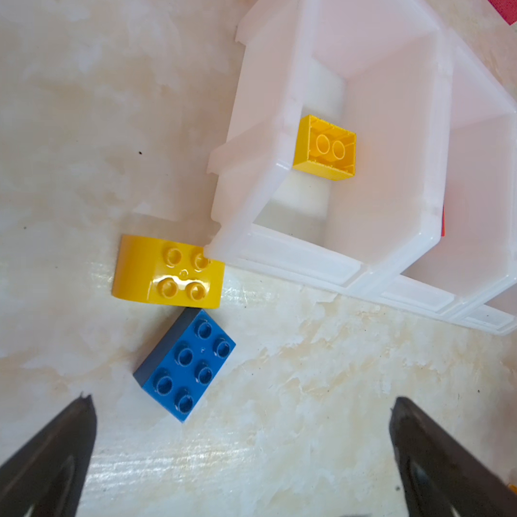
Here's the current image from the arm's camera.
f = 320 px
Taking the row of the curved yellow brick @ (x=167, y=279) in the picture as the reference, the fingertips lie below it.
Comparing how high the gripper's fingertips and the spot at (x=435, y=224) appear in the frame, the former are lower.
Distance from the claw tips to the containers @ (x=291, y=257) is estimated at 108mm.
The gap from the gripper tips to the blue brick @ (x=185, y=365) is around 84mm.
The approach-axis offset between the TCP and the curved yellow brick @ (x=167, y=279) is 80mm.
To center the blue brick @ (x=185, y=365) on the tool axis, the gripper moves 28mm left and 50mm down.
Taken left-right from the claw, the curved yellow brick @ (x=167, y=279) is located 38mm left.
